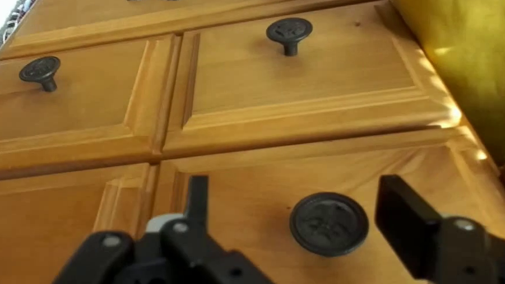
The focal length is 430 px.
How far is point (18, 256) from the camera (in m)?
0.217
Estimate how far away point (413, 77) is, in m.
0.259
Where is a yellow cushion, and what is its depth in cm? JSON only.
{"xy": [488, 36], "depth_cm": 26.8}
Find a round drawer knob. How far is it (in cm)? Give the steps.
Pixel: (329, 225)
Edges: (290, 214), (367, 234)
Span in the image = sqrt((367 - 290)^2 + (234 - 214)^2) = 80 px
Physical span: about 3.2 cm
Depth = focal length * physical span / span in the image = 430 * 3.2 / 80 = 17.2 cm
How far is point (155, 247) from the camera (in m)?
0.120
